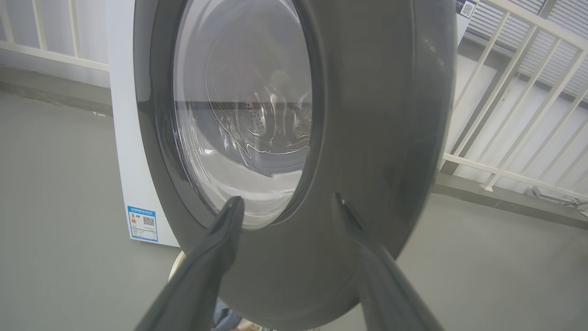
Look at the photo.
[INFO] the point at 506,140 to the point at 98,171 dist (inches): 88.4
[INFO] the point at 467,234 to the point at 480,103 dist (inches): 33.9
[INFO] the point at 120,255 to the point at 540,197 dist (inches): 102.3
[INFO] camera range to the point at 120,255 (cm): 57.0
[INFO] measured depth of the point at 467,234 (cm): 113.6
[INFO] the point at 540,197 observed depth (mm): 1664
